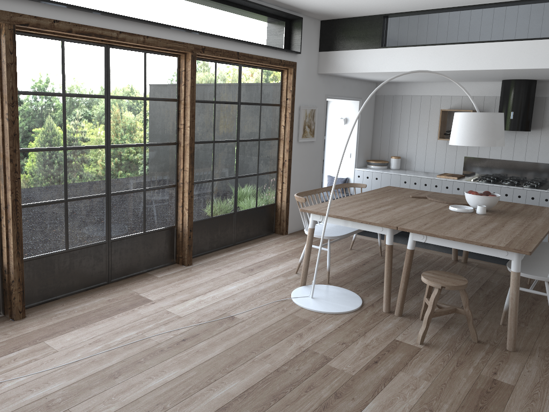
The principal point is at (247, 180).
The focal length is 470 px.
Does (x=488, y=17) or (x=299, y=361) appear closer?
(x=299, y=361)

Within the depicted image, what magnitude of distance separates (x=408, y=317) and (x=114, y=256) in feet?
8.66

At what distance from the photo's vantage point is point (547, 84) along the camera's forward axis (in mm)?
6397

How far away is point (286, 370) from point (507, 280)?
9.92 feet

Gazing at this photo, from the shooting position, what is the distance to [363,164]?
7896 mm

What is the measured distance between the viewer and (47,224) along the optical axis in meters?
3.84

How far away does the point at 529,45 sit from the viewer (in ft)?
15.9

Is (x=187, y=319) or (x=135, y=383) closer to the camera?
(x=135, y=383)

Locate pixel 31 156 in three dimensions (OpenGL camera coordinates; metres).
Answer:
(-1.67, 0.18, -3.67)

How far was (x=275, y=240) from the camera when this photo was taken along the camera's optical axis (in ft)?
19.8

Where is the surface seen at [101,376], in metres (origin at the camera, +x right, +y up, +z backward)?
(-0.89, -1.19, -2.89)

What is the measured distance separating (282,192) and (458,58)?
2611 mm

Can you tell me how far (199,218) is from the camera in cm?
521

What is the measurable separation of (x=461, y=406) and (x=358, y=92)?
18.0 ft

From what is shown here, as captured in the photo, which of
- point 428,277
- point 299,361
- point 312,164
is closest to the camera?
point 299,361

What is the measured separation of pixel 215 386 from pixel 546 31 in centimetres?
468

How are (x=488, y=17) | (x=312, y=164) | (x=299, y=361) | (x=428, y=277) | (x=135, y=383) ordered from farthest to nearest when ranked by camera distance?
(x=312, y=164)
(x=488, y=17)
(x=428, y=277)
(x=299, y=361)
(x=135, y=383)

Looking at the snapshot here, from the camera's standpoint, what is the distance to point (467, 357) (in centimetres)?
328

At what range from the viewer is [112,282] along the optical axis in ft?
14.5

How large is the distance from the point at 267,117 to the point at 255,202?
1.07 meters

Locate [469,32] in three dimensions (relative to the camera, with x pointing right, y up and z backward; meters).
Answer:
(2.47, 1.65, -5.27)

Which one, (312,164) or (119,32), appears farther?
(312,164)

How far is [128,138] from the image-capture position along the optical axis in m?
4.35
